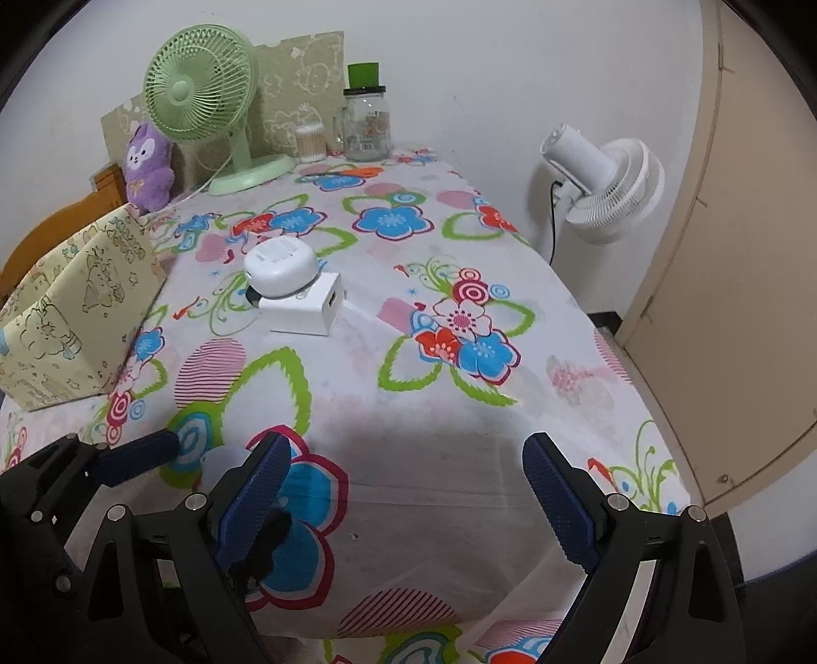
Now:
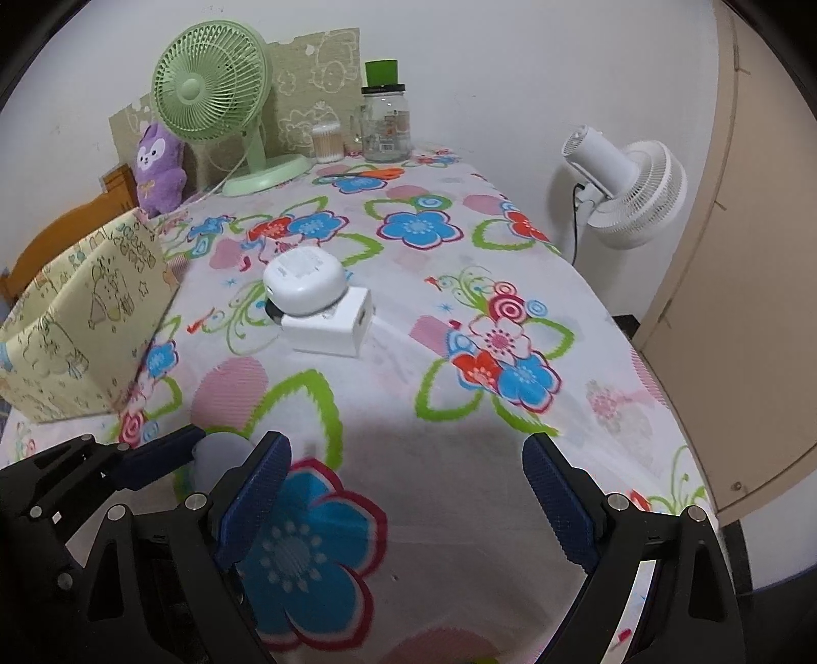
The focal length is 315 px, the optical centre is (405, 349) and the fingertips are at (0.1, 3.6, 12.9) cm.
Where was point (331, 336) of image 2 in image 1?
[303, 316]
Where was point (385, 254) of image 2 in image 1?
[358, 245]
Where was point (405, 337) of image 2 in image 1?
[373, 318]
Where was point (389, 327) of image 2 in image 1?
[359, 310]
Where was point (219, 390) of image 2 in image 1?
[202, 369]
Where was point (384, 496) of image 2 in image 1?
[347, 458]
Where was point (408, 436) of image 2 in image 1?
[371, 405]
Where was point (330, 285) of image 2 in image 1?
[303, 269]
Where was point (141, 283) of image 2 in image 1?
[131, 273]
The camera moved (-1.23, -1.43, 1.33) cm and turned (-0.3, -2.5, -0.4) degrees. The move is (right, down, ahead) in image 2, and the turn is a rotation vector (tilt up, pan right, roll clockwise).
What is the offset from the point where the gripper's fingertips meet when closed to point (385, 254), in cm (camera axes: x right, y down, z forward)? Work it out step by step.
Same point in image 1: (358, 245)
Lens distortion: too large to triangulate
Estimated depth: about 25.5 cm
Right of the camera: about -1.7 cm
Down from the camera: about -8.0 cm
Offset = (right, down, depth) - fingertips = (-1.7, -8.0, 25.5) - (0.1, 3.6, 12.9) = (-1.8, -11.6, 12.6) cm
Between the fingers? no
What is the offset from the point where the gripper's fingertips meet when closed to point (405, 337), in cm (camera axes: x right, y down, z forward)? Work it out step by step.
Same point in image 1: (373, 318)
Lens distortion: small
Corrected for the turn = (373, 318) rotated by (0.3, 2.5, 0.4) degrees = (387, 316)
Parallax in y = 316 - 337 = -21 px
Pixels from centre = 316 - 349 = -33 px
Depth = (focal length * move down - pixels from centre * move ahead) / parallax = (315 * (-1.43) - (-33) * 1.33) / (-21) = (-450.45 - (-43.89)) / (-21) = -406.56 / (-21) = 19.4 cm
Right of the camera = (x - centre x) * depth / focal length = (405 - 405) * 19.4 / 315 = 0.0 cm
Down from the camera = (y - centre y) * depth / focal length = (337 - 349) * 19.4 / 315 = -0.7 cm
Offset = (right, down, depth) - fingertips = (0.0, -0.7, 19.4) - (0.1, 3.6, 12.9) = (-0.1, -4.3, 6.5) cm
Between the fingers? no
